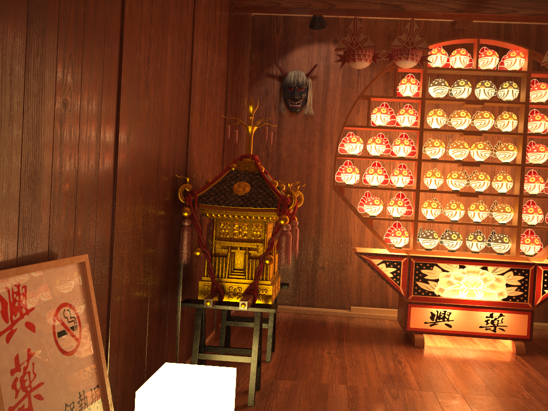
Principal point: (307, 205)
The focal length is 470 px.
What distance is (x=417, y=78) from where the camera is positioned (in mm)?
4015

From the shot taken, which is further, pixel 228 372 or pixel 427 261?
pixel 427 261

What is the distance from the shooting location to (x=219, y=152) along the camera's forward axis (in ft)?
10.5

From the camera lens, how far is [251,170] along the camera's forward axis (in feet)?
8.33

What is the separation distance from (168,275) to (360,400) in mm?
1130

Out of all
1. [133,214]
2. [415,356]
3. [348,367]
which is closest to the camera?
[133,214]

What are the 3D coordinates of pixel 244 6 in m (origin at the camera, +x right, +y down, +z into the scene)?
(-0.43, -1.38, 3.27)

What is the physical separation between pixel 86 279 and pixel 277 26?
10.6 feet

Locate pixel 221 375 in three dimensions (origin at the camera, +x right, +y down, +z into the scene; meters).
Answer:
(-0.32, 0.63, 1.74)

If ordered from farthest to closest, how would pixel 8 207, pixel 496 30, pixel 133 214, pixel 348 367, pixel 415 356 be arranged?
pixel 496 30, pixel 415 356, pixel 348 367, pixel 133 214, pixel 8 207

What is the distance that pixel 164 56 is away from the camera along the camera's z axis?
2094 mm

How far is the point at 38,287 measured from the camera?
119 centimetres

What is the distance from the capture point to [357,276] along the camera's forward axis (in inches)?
160

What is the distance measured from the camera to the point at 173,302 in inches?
94.7

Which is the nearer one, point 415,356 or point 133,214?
point 133,214

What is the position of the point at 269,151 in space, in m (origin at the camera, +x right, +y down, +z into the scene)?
(-0.32, -0.47, 4.10)

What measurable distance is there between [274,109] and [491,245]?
2080 millimetres

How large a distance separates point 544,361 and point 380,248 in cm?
133

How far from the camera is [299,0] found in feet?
10.7

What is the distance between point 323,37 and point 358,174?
54.1 inches

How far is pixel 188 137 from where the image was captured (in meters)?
2.49

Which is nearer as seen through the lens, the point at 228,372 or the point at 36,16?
the point at 36,16

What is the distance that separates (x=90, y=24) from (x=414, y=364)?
8.16 ft
